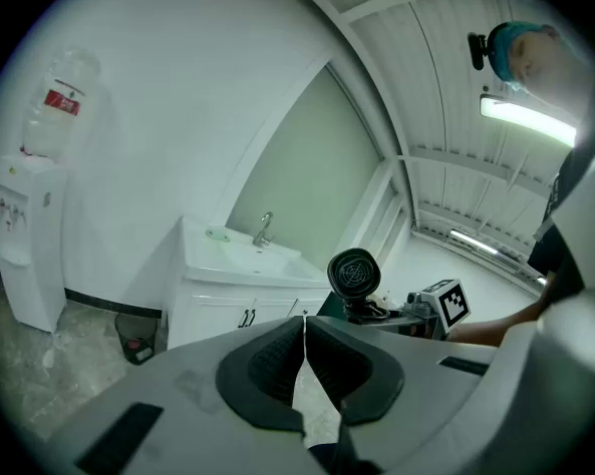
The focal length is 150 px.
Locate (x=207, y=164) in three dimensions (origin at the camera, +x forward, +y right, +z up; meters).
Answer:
(0.723, -0.497, 0.404)

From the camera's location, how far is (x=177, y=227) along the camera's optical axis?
0.737 m

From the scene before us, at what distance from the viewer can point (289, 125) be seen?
1.043m

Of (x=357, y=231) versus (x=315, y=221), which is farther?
(x=357, y=231)

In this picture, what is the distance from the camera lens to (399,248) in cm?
383.6

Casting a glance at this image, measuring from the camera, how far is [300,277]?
43.43 inches

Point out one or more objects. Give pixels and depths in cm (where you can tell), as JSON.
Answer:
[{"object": "white water dispenser", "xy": [25, 227]}, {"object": "black hair dryer", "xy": [354, 274], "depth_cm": 18.7}, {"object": "white sink counter", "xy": [241, 260], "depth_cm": 92.0}]

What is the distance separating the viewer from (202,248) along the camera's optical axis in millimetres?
657

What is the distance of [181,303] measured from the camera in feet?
1.462

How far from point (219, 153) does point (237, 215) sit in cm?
46.2

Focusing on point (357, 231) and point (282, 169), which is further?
point (357, 231)

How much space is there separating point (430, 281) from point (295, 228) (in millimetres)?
4459

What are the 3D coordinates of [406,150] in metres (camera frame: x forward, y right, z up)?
(1.743, 1.576, 1.275)

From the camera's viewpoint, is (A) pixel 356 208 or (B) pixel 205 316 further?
(A) pixel 356 208

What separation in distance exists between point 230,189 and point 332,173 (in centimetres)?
112.0

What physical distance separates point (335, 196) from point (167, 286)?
1.785m

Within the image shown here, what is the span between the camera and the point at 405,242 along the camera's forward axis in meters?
3.989

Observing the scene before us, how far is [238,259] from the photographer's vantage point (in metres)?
0.902
